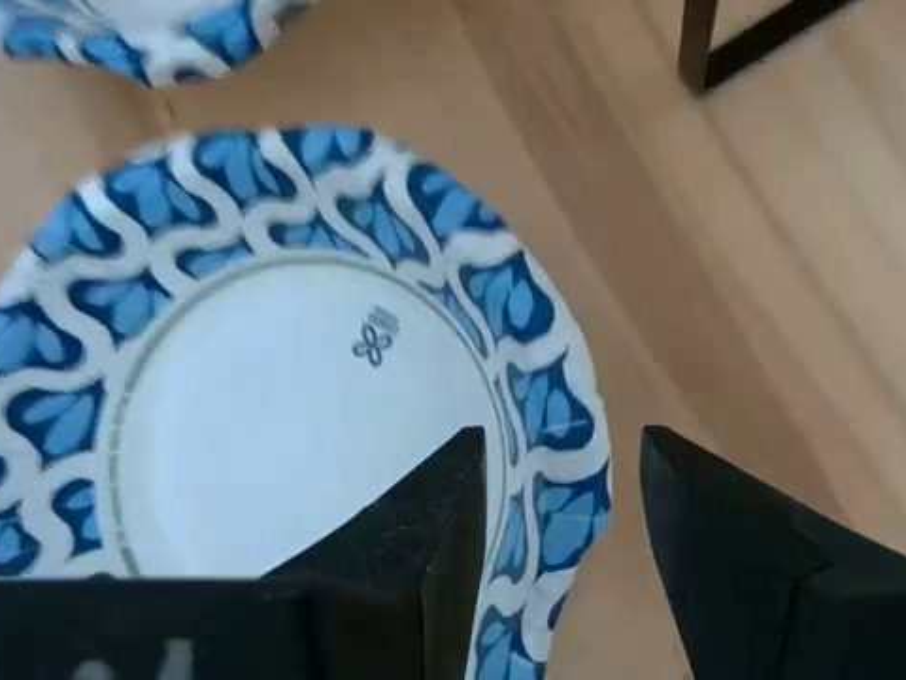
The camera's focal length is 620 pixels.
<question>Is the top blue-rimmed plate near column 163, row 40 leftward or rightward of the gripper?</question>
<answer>left</answer>
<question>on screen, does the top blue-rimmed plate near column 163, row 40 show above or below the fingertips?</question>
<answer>above</answer>
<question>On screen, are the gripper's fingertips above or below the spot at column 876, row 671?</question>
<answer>above</answer>
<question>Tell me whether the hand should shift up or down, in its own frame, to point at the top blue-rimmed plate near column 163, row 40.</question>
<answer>up</answer>
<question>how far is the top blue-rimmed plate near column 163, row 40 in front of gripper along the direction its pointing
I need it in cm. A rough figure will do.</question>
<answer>9 centimeters</answer>
